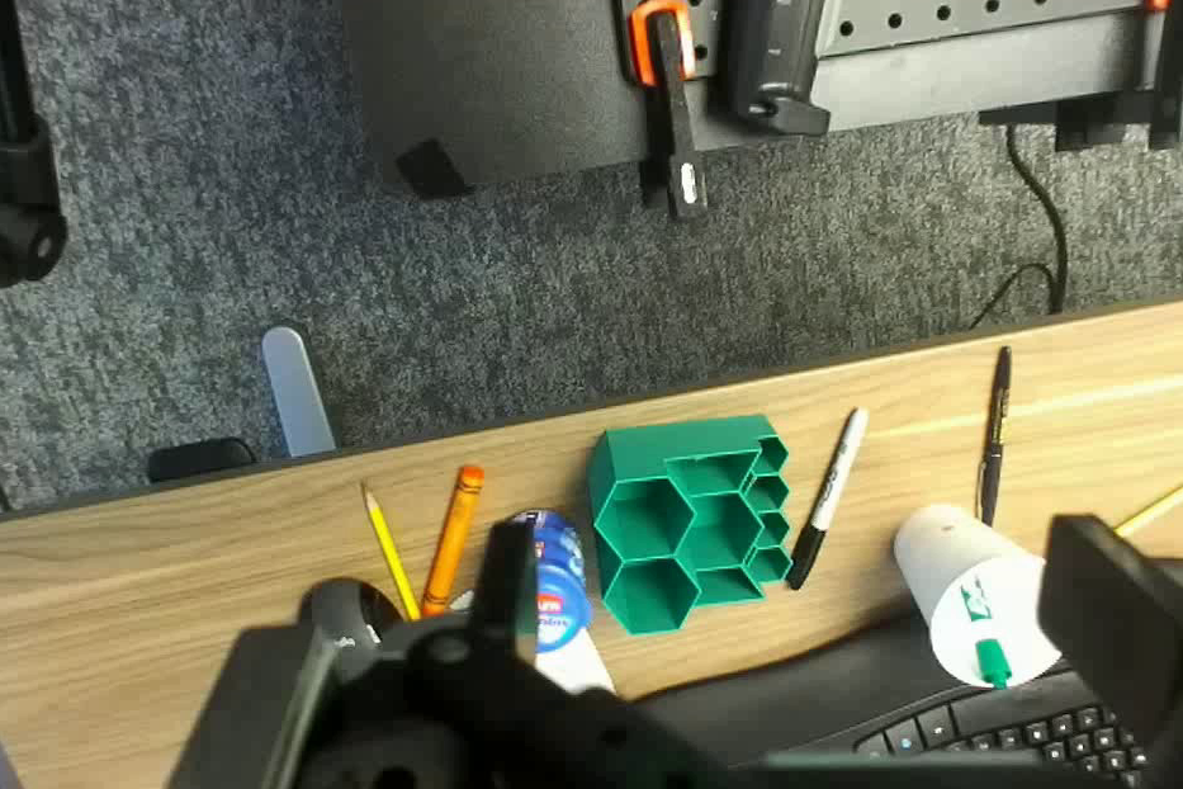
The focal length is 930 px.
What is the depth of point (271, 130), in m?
1.22
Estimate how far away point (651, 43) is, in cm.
47.4
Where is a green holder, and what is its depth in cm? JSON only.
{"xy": [685, 483], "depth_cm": 57.0}
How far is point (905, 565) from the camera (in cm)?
63.6
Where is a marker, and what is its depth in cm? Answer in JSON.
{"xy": [809, 541], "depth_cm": 65.1}
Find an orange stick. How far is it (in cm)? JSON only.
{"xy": [471, 477], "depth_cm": 60.7}
